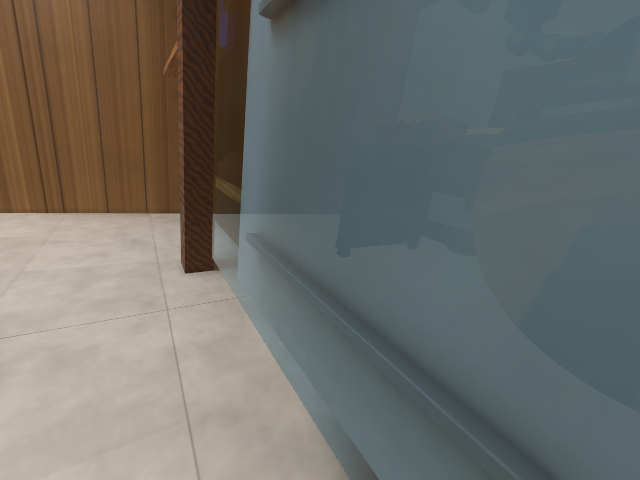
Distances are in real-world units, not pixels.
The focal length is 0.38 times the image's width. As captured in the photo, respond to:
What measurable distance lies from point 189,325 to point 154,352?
0.584ft

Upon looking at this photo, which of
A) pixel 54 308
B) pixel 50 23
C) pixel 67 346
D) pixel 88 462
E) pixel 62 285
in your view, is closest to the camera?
pixel 88 462

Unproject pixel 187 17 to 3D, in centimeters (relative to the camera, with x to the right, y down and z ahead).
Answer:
(-60.1, -100.8, 120.4)

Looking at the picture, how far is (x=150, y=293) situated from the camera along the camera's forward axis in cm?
131.8

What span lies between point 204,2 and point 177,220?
181.8 centimetres

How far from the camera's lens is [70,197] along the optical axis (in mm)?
2293

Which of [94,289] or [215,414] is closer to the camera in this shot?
[215,414]

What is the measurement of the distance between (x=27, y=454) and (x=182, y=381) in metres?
0.341

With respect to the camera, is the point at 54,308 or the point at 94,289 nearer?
the point at 54,308

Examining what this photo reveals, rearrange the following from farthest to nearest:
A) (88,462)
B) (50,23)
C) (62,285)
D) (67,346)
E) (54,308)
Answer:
1. (50,23)
2. (62,285)
3. (54,308)
4. (67,346)
5. (88,462)

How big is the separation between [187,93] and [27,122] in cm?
175.6

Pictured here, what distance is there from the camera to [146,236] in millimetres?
2045

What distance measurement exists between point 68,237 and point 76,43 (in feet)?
4.948

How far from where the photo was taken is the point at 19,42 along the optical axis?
74.29 inches

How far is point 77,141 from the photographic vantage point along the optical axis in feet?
7.241

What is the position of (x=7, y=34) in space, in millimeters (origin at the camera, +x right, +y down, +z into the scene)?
(-2175, -1430, 1848)

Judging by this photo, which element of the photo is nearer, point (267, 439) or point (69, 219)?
point (267, 439)

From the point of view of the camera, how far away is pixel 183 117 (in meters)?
1.314

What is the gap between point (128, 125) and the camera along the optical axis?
235.2 cm

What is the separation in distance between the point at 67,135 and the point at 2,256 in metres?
1.214

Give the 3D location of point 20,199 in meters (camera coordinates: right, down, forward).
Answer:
(-2.406, -0.325, 2.134)

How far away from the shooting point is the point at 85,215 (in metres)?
2.324

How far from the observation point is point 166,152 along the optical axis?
256.8cm
